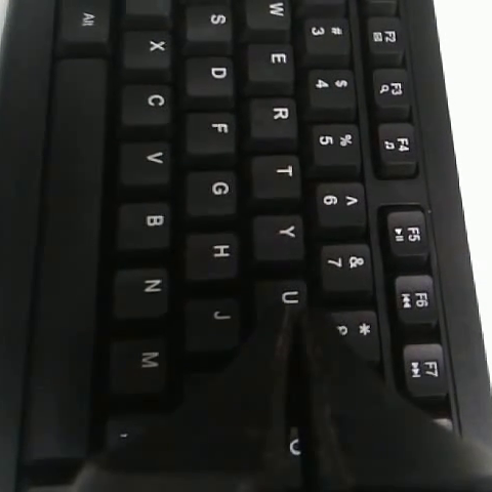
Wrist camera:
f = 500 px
(1) relative position of the keyboard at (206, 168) wrt fingertips in gripper coords
Give it in inches. No need to be exact. Positive means left and up and forward.
Solution: +1, +1, +2
